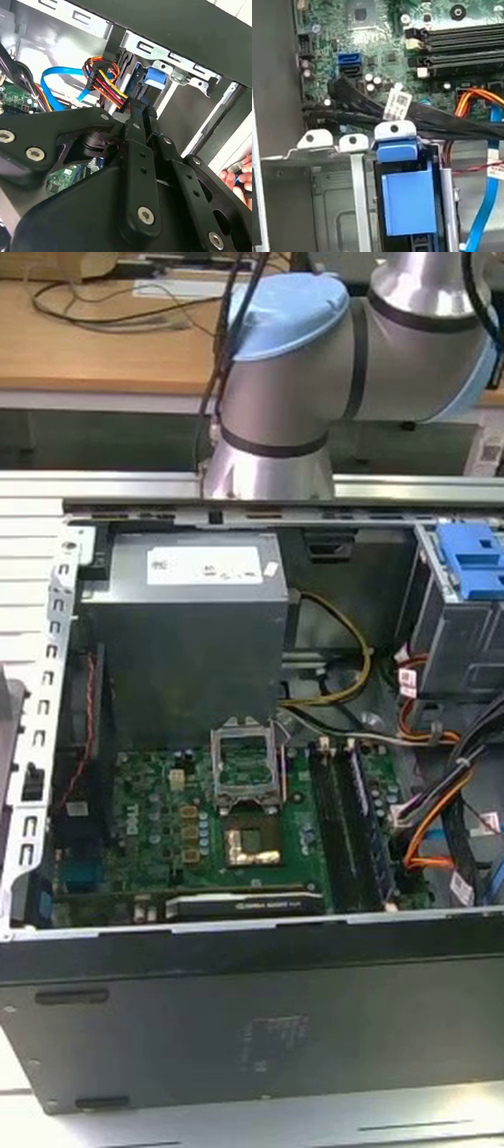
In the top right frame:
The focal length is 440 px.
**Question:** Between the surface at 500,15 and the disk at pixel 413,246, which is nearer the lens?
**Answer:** the disk at pixel 413,246

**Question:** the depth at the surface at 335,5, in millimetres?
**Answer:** 343 millimetres

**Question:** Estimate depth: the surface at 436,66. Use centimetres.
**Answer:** 31.1 centimetres

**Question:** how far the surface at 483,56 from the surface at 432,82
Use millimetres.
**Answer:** 41 millimetres

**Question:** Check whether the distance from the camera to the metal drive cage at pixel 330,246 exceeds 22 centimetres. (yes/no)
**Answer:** yes

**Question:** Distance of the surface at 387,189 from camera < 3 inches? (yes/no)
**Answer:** no

